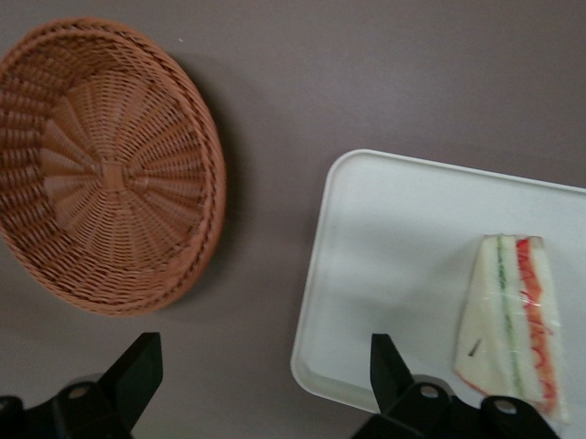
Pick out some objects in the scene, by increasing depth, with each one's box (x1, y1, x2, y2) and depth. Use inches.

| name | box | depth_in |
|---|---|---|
| wrapped sandwich | [455, 235, 570, 423] | 10.6 |
| white tray | [291, 150, 586, 438] | 13.5 |
| brown wicker basket | [0, 18, 226, 316] | 15.5 |

